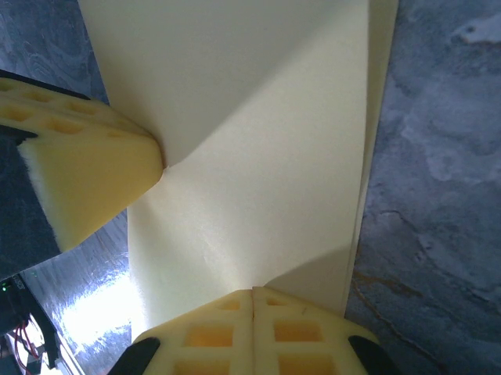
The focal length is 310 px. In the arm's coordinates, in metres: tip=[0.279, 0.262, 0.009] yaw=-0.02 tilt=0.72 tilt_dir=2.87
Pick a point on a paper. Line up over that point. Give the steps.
Paper: pixel (249, 90)
Where the gripper would land: (257, 301)
Gap right in the image ≈ 0.000 m
Gap up in the image ≈ 0.062 m
Image right, in the arm's axes = (cos(yaw), sin(yaw)) = (cos(-0.02), sin(-0.02)) = (1.000, -0.020)
Image up, in the arm's axes = (-sin(yaw), cos(yaw)) = (0.020, 1.000)
Move = gap right × image right + gap up × image up = 0.000 × (1.000, -0.020) + 0.062 × (0.020, 1.000) = (0.001, 0.062) m
Target = tip + move = (0.279, 0.262) + (0.001, 0.062) = (0.280, 0.324) m
Length of the move = √(0.001² + 0.062²) = 0.062 m
Lined up before moving (within 0.02 m)? 0.062 ≥ 0.02, so no
